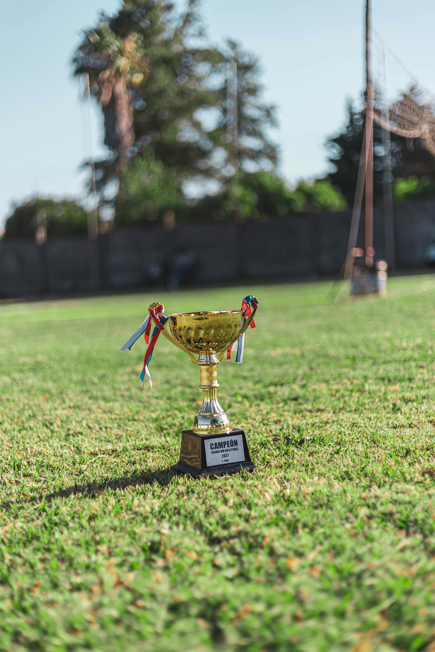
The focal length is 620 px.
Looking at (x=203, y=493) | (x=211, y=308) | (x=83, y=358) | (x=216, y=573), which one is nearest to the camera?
(x=216, y=573)

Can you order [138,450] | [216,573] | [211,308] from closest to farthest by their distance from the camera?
[216,573] < [138,450] < [211,308]

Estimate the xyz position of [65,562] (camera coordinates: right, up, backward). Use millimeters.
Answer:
(-503, -786, -2062)

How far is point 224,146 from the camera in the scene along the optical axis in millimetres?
41062

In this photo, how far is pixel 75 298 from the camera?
23906 millimetres

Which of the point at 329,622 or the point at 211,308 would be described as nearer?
the point at 329,622

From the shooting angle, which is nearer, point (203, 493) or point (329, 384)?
point (203, 493)

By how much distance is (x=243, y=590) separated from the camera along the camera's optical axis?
70.3 inches

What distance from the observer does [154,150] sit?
38812 millimetres

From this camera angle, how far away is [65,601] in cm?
181

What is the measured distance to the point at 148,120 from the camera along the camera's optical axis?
127 ft

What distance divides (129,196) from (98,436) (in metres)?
29.4

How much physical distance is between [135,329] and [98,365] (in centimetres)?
365

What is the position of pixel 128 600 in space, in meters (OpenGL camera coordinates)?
(-0.26, -0.79, -1.79)

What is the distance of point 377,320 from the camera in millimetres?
8625

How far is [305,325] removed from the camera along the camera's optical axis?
351 inches

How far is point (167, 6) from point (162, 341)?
36.2 m

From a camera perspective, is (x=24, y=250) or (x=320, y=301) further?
(x=24, y=250)

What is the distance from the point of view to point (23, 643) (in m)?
1.65

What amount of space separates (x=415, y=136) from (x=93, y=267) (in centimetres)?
1853

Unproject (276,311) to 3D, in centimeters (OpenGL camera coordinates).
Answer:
(111, 27, -1166)

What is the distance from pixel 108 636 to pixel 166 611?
0.17 m

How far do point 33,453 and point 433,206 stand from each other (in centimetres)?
2443
